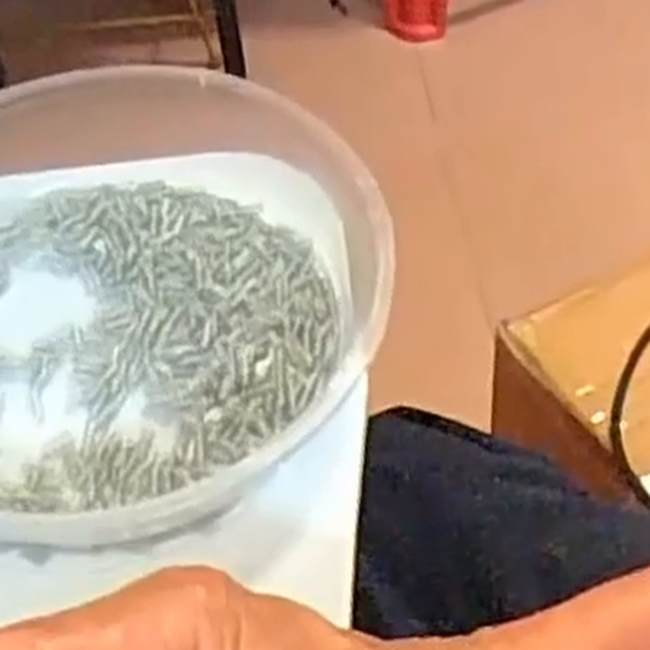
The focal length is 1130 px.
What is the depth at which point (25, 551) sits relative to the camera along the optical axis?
0.328 metres

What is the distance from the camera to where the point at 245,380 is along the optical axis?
0.359 metres

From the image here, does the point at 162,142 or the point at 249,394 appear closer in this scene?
the point at 249,394

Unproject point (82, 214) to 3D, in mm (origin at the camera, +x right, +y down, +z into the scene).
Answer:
(-90, -41, 415)

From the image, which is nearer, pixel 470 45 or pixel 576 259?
pixel 470 45

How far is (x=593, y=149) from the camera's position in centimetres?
194.7

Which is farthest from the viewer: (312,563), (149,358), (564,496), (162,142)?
(564,496)

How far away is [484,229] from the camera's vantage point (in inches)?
80.18

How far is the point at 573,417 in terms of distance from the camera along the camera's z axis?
2.209ft

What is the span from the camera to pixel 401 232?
2.040 metres

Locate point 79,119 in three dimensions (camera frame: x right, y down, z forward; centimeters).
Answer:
(-9.0, -7.5, 40.8)

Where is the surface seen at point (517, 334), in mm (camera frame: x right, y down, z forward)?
(118, 5, 695)

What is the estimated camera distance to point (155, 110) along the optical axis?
1.337ft

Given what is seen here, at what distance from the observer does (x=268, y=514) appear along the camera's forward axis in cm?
33.2

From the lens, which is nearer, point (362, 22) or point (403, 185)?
point (362, 22)

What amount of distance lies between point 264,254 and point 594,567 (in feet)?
0.674

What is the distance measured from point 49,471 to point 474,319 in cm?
180.6

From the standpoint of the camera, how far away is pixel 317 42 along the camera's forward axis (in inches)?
68.13

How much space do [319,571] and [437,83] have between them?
5.195 ft

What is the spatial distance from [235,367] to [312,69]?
1501 millimetres

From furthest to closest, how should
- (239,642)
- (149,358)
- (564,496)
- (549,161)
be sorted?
(549,161)
(564,496)
(149,358)
(239,642)

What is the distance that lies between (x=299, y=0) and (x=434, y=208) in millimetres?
485

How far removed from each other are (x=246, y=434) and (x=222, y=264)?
73mm
